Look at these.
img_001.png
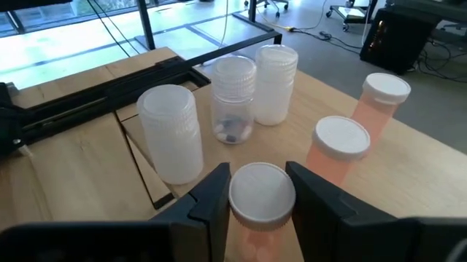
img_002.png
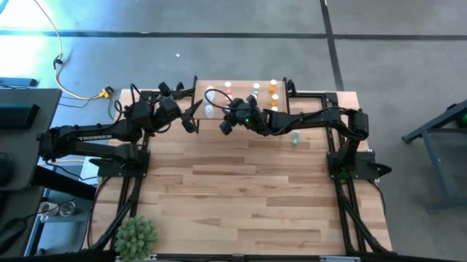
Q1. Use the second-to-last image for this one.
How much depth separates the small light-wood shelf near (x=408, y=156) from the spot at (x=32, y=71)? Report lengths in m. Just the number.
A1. 1.88

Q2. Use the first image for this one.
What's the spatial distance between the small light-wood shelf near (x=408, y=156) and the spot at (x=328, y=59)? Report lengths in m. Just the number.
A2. 2.46

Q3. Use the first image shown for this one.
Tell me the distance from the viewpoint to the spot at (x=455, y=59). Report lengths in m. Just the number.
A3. 2.36

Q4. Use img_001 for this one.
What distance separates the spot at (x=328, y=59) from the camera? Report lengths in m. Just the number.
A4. 2.40

